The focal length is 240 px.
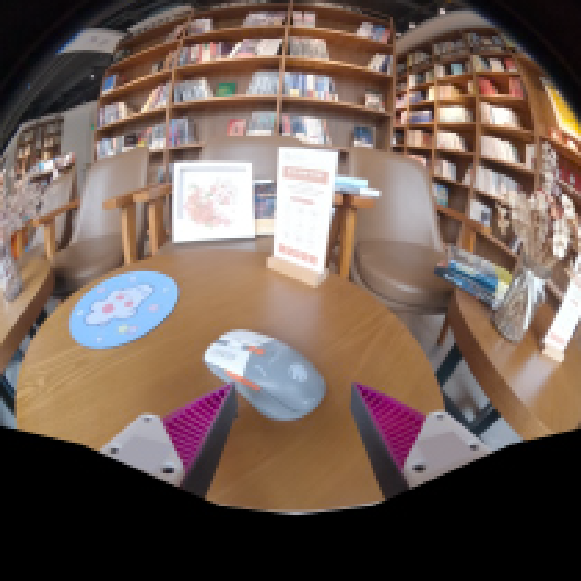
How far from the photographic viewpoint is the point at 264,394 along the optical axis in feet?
0.65

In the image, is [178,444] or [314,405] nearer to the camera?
[178,444]

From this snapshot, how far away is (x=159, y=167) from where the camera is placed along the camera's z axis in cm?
174.4

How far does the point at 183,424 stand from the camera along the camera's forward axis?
95 mm

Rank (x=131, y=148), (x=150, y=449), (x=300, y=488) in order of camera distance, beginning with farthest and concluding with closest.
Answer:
(x=131, y=148), (x=300, y=488), (x=150, y=449)

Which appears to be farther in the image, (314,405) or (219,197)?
(219,197)

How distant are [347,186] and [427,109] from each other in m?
3.17

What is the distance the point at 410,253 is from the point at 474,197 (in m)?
1.72

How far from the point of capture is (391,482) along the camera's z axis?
2.48 inches

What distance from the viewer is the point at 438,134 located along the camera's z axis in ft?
6.43

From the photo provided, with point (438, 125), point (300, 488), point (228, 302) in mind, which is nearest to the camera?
point (300, 488)

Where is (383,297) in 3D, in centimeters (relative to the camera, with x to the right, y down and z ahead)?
(27.5, 2.0, 68.4)

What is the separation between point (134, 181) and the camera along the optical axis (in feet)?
2.77

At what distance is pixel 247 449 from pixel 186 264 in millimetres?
362

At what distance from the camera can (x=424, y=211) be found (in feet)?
3.14

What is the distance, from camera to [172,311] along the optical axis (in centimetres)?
31.3

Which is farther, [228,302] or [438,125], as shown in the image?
[438,125]

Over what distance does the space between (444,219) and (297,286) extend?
9.222 ft

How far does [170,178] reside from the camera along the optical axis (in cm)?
163.1

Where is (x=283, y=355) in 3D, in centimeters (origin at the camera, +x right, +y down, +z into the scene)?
(-0.7, 6.1, 22.1)

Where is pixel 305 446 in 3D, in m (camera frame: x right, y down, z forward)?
(0.012, 0.133, 0.175)

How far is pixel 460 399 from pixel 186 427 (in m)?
1.10

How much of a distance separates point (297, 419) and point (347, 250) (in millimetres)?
626
